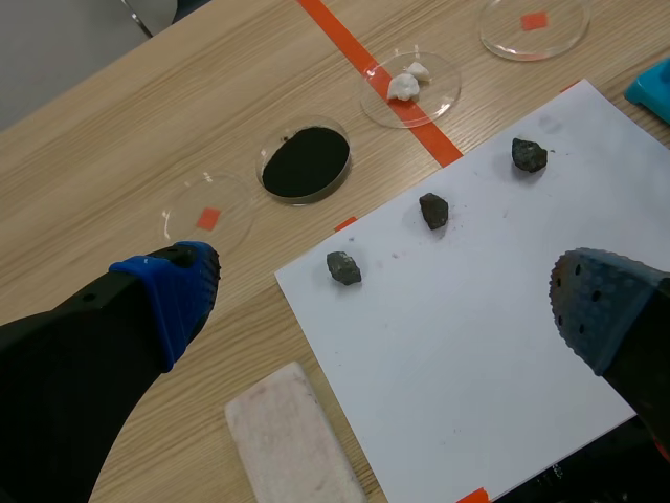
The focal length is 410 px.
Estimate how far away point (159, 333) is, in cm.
9.3
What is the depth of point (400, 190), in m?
0.340
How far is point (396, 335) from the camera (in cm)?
29.4
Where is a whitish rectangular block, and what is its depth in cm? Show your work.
Position in the image: (288, 441)
Edges: (246, 473), (332, 430)
Apparent span = √((332 − 246)² + (473 − 430)²) = 96 px
Actual span ≈ 6.5 cm
Distance from the camera = focal length × actual span ÷ apparent span = 410 × 6.5 ÷ 96 = 27.8 cm
